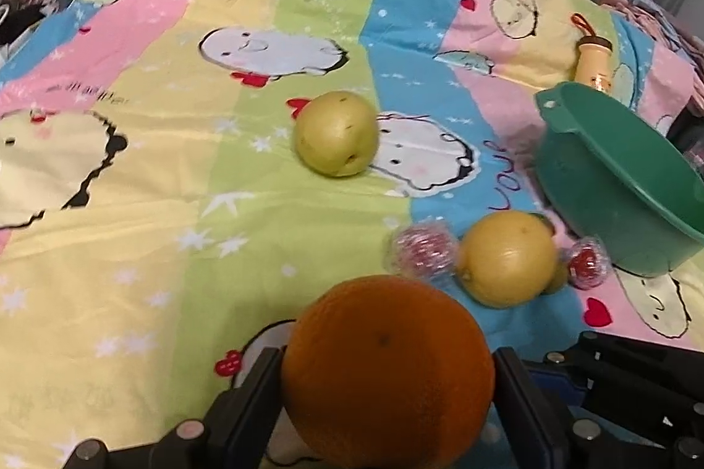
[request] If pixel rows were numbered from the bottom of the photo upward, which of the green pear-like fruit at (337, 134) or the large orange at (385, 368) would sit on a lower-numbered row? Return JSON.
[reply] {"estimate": "the large orange"}
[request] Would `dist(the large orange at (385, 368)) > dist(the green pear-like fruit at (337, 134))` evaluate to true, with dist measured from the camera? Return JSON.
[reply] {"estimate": "no"}
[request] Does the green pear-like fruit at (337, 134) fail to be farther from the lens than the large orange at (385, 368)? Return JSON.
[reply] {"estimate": "no"}
